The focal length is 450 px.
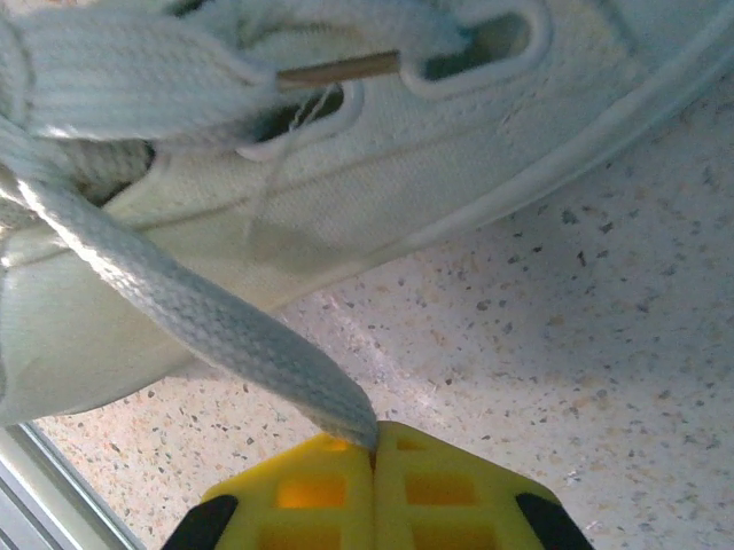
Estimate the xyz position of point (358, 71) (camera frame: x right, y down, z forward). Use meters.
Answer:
(-0.002, -0.033, 0.071)

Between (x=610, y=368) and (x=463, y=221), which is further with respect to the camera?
(x=610, y=368)

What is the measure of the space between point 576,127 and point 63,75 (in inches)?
3.14

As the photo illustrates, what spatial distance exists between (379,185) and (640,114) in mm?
47

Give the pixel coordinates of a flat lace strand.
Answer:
(195, 309)

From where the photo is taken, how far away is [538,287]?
0.129m

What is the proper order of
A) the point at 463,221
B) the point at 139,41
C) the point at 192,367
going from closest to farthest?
the point at 139,41
the point at 463,221
the point at 192,367

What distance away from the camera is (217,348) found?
0.228ft

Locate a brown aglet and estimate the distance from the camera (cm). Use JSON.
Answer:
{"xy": [338, 69], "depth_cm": 7.1}

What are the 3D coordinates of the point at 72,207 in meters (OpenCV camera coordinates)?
(-0.045, -0.011, 0.068)

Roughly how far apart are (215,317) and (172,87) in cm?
3.5

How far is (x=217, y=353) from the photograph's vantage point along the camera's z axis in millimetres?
70

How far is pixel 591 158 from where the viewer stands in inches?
3.33

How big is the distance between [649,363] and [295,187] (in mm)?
110

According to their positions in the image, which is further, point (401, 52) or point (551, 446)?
point (551, 446)

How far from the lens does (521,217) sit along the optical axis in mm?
126

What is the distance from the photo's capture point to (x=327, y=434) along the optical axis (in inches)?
3.27

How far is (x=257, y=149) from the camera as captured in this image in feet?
0.244

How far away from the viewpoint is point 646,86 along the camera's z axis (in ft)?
0.242
